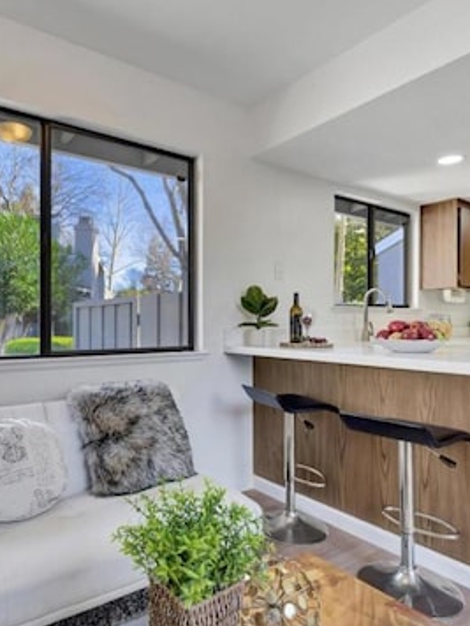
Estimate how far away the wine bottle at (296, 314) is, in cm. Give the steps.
Edges: (296, 291), (295, 343)
Real span ≈ 33.8 cm
Apparent span = √((296 − 295)² + (343 − 291)²) = 52 px
Focal length ≈ 450 px
Depth = focal length × real span / apparent span = 450 × 33.8 / 52 = 292.5 cm
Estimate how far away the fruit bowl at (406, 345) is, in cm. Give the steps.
Edges: (378, 344), (440, 345)
Real span ≈ 30.8 cm
Apparent span = √((440 − 378)² + (345 − 344)²) = 62 px
Depth = focal length × real span / apparent span = 450 × 30.8 / 62 = 223.5 cm
